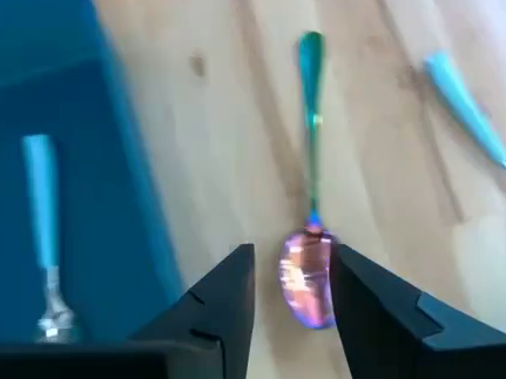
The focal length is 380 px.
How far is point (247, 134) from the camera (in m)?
0.264
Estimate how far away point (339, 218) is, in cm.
25.5
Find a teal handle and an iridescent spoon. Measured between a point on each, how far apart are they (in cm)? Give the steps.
Teal handle: at (445, 76), depth: about 26.6 cm
Iridescent spoon: at (304, 259), depth: about 23.3 cm
Gap across the image: about 15.9 cm
Depth gap = 26.6 - 23.3 = 3.3 cm
Total distance = sqrt(gap across the image^2 + depth gap^2) = sqrt(15.9^2 + 3.3^2) = 16.2 cm
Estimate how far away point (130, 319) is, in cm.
24.4
